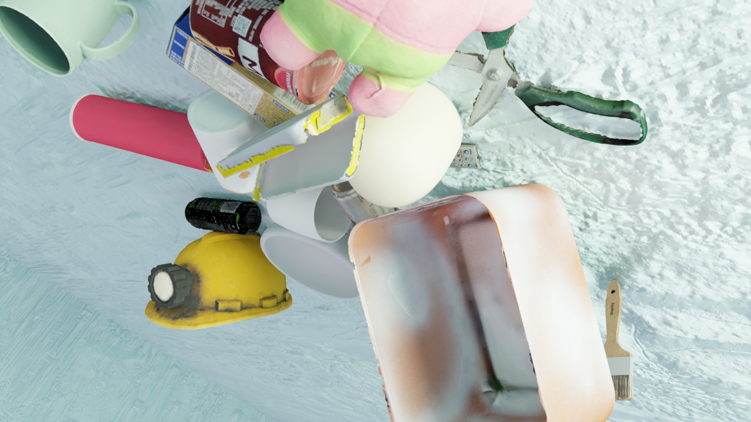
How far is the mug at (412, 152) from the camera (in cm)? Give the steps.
Opposite edges: (349, 182), (460, 119)
Real size across the line of sight ≈ 11.8 cm
Size in pixels = √((460 − 349)² + (182 − 119)²) = 128 px
Focal length ≈ 540 px
Depth = focal length × real size / size in pixels = 540 × 11.8 / 128 = 49.8 cm
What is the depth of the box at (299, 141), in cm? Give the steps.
Opposite edges: (223, 177), (353, 111)
Real size across the line of sight ≈ 13.6 cm
Size in pixels = √((353 − 223)² + (177 − 111)²) = 146 px
Depth = focal length × real size / size in pixels = 540 × 13.6 / 146 = 50.3 cm
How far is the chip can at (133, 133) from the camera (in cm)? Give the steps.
Opposite edges: (71, 112), (200, 146)
Real size across the line of sight ≈ 17.7 cm
Size in pixels = √((200 − 71)² + (146 − 112)²) = 133 px
Depth = focal length × real size / size in pixels = 540 × 17.7 / 133 = 71.9 cm
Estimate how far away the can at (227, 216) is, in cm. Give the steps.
Opposite edges: (184, 212), (261, 219)
Real size across the line of sight ≈ 12.4 cm
Size in pixels = √((261 − 184)² + (219 − 212)²) = 77 px
Depth = focal length × real size / size in pixels = 540 × 12.4 / 77 = 87.0 cm
